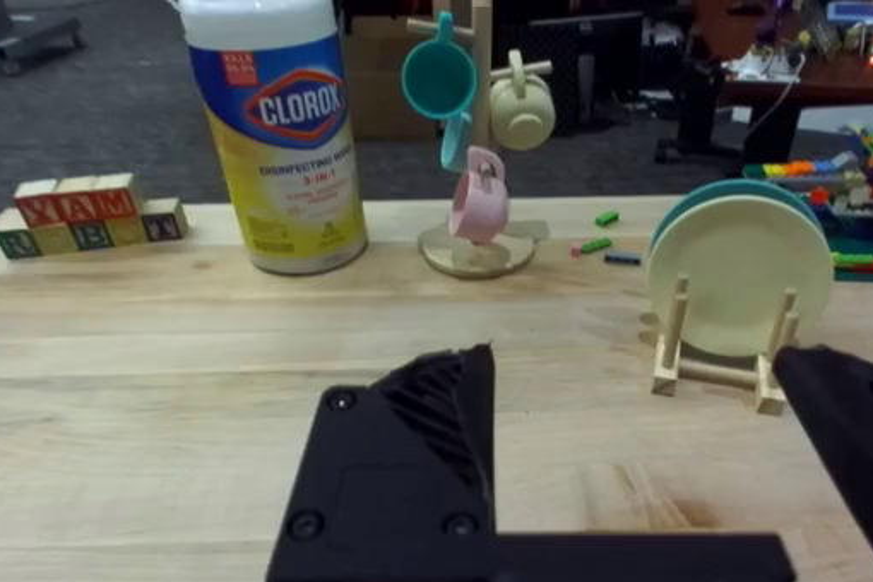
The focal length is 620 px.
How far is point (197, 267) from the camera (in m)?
0.560
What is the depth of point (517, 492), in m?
0.359
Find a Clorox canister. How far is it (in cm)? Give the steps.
Location: (274, 132)
Edge pixels: (214, 141), (350, 122)
Apparent size = sqrt((350 - 214)^2 + (141 - 122)^2) = 137 px
Actual size ≈ 10.5 cm
Depth = focal length * actual size / apparent size = 620 * 10.5 / 137 = 47.5 cm
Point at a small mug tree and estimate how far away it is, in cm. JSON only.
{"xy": [481, 141], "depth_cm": 50.6}
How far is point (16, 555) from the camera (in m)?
0.328
